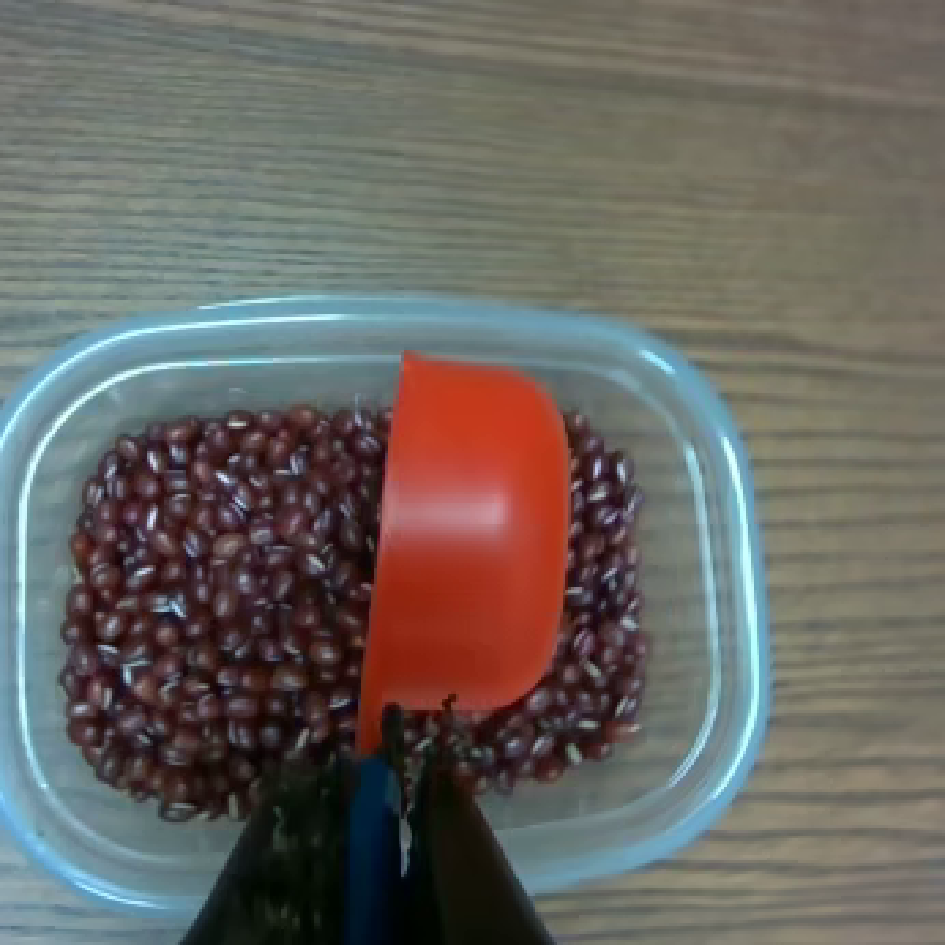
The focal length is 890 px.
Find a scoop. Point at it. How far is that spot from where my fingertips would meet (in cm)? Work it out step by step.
Where the fingertips would meet: at (395, 813), depth: about 9.5 cm
Scoop: at (473, 503), depth: about 13.0 cm
Forward = object depth - fingertip depth = 13.0 - 9.5 = 3.5 cm
Right of the fingertips: about 1.1 cm
Down from the fingertips: about -3.2 cm
Straight-line distance = sqrt(forward^2 + right^2 + down^2) = sqrt(3.5^2 + 1.1^2 + (-3.2)^2) = 4.9 cm
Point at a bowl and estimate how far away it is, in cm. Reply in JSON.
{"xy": [299, 350], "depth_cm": 18.3}
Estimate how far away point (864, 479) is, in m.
0.28
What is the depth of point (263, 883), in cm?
6.5
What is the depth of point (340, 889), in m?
0.07
